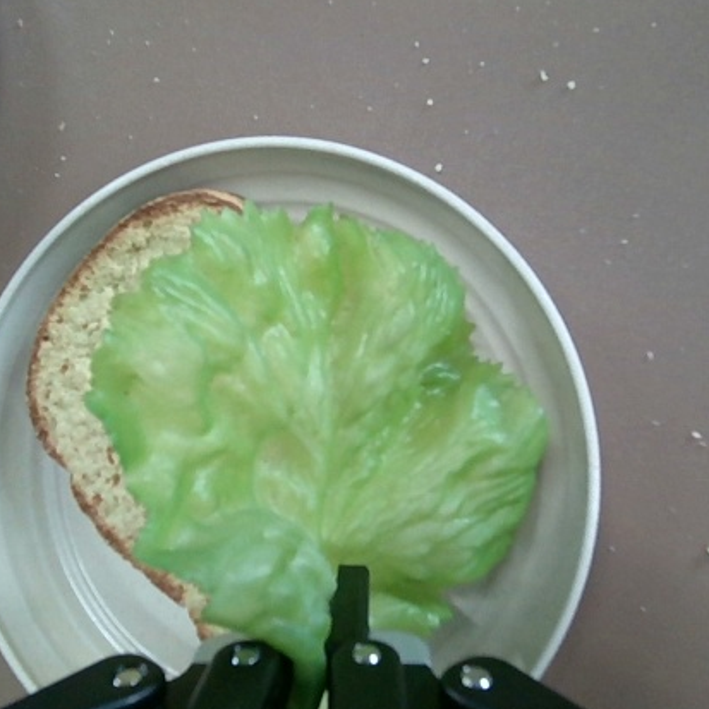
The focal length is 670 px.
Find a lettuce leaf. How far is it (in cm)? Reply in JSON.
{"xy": [302, 411], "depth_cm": 13.9}
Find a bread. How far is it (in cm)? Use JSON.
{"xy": [153, 230], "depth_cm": 20.5}
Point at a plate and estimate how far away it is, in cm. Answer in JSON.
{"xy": [66, 605], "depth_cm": 21.3}
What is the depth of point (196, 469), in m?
0.13
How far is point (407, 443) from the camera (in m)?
0.15
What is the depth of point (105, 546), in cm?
21.6
